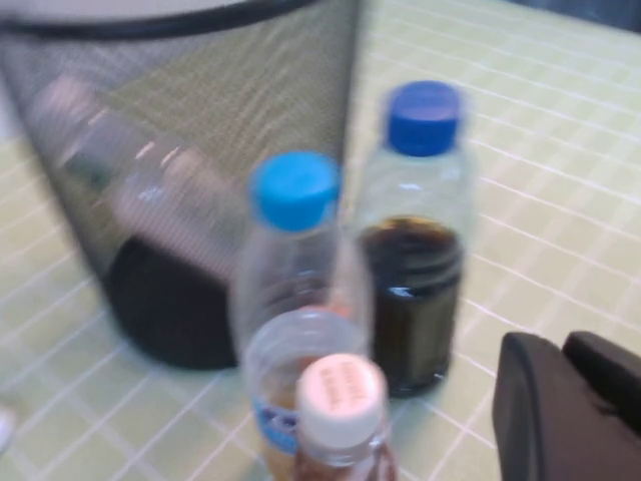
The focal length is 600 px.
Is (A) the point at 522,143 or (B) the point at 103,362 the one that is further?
(A) the point at 522,143

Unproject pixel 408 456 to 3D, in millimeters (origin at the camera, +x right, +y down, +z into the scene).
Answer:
(57, 129, 379)

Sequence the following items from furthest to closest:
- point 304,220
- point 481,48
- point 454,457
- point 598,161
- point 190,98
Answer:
point 481,48 > point 598,161 > point 454,457 > point 190,98 > point 304,220

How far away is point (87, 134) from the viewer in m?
0.303

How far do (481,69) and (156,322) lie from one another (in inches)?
19.31

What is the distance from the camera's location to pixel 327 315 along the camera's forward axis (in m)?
0.255

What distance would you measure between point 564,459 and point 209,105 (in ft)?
0.822

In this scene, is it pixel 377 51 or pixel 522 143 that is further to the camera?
pixel 377 51

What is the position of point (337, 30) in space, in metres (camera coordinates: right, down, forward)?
(0.010, -0.109, 0.302)

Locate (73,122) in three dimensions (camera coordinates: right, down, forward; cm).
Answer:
(-11.9, -6.2, 29.9)

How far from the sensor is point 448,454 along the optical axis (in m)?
0.378

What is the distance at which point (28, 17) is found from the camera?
0.801 ft

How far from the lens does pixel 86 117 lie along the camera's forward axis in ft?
0.965

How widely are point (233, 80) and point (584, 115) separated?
0.475 meters

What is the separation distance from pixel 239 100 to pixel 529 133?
1.356ft

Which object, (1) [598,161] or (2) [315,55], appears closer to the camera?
(2) [315,55]

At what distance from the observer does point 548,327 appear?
0.442m

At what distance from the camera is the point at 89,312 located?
1.587 feet

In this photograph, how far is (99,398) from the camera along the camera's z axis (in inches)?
16.76

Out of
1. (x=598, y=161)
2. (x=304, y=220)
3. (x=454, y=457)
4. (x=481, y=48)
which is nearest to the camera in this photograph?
(x=304, y=220)

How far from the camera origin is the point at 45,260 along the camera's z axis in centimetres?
53.0

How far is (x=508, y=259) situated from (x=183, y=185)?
28.7 cm

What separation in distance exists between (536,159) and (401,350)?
0.996 feet
